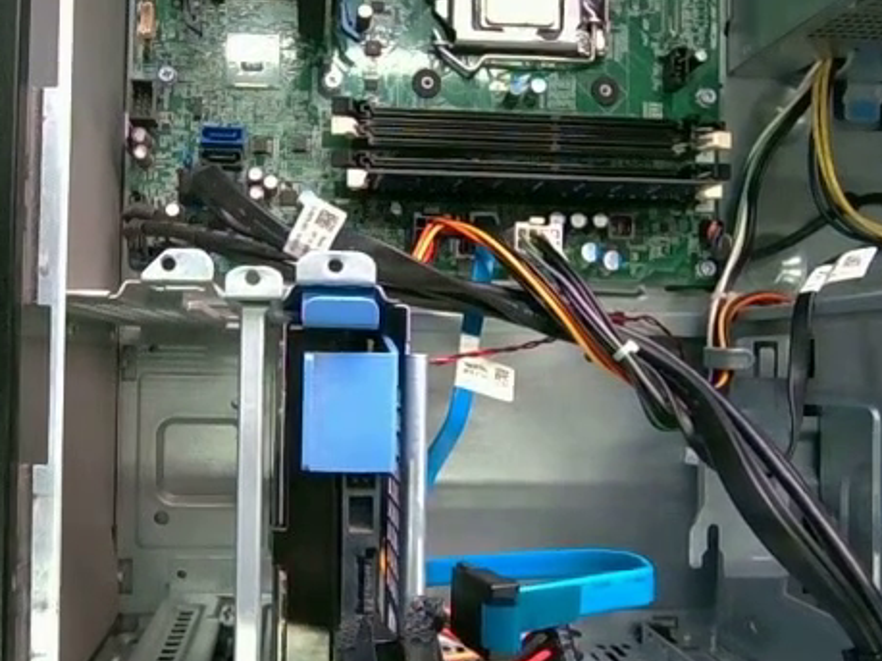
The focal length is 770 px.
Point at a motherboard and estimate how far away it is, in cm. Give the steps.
Position in the image: (488, 51)
Opposite edges: (129, 82), (719, 82)
Apparent span = 719 - 129 = 590 px
Physical span ≈ 24.2 cm
Depth = focal length * physical span / apparent span = 770 * 24.2 / 590 = 31.6 cm
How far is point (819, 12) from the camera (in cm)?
27.2
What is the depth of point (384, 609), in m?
0.172
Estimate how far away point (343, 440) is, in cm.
16.6
